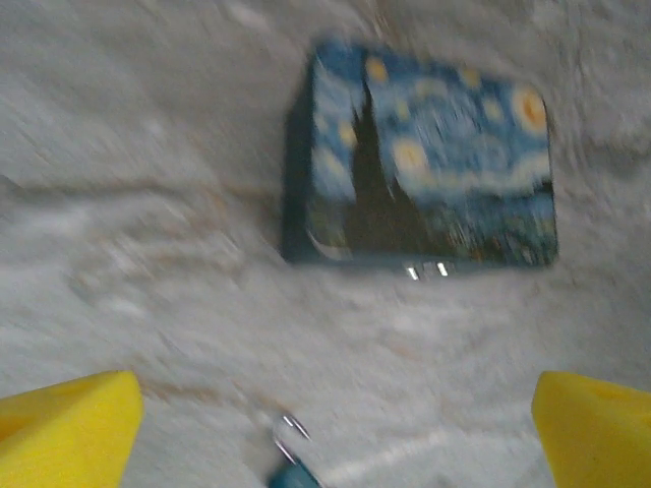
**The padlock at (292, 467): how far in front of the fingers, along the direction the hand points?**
~9.8 cm.

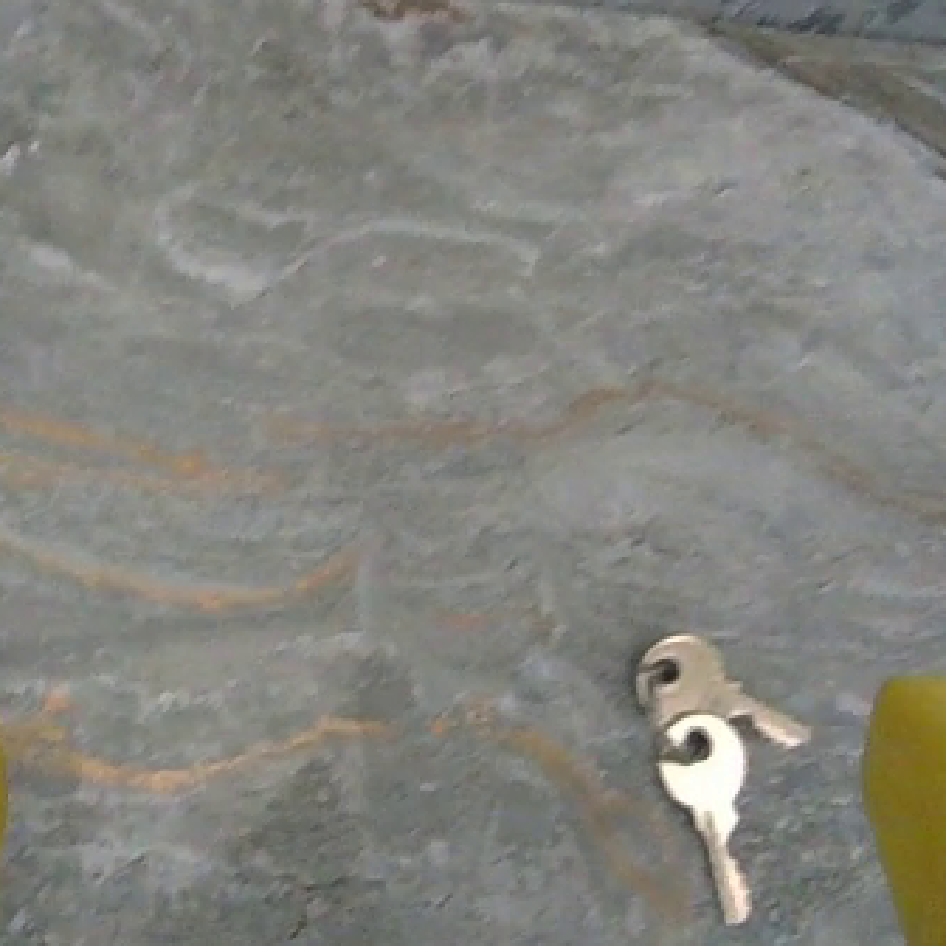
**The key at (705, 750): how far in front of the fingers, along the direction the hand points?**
~5.9 cm.

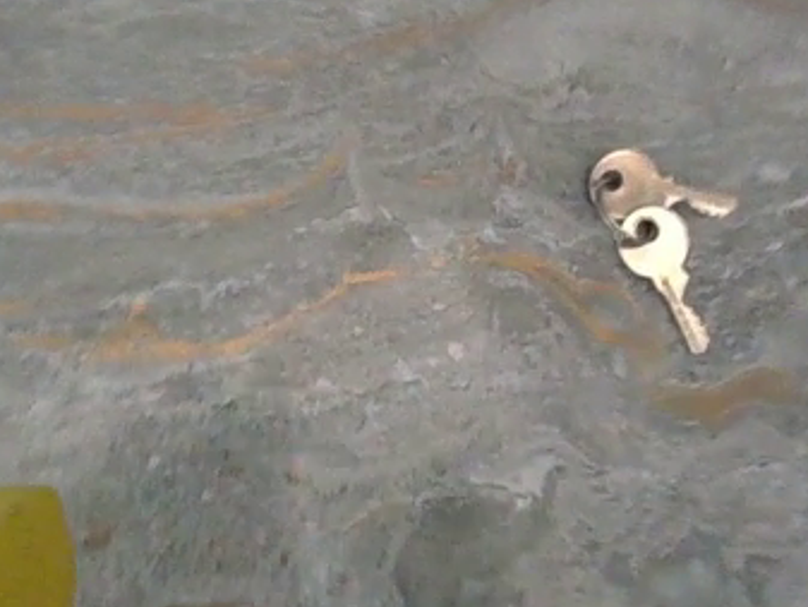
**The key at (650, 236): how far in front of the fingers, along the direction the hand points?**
~9.5 cm.

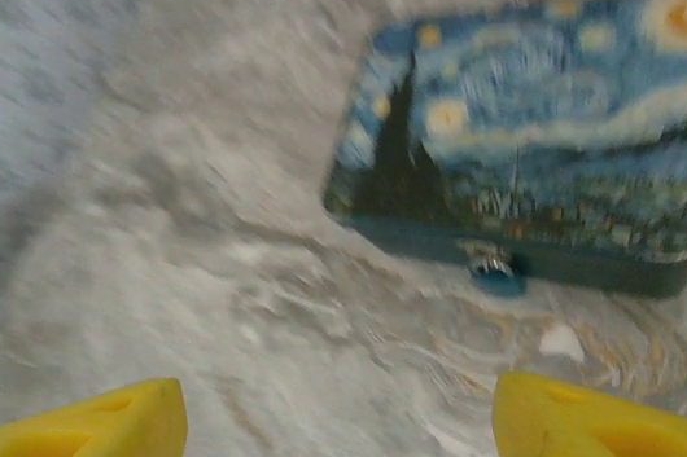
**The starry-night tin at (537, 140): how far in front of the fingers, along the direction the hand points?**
~15.0 cm.

